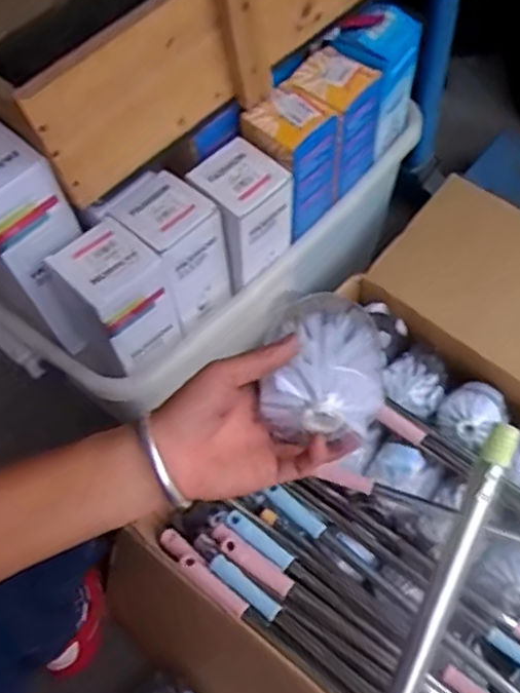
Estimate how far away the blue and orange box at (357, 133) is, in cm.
75.3
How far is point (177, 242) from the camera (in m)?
0.659
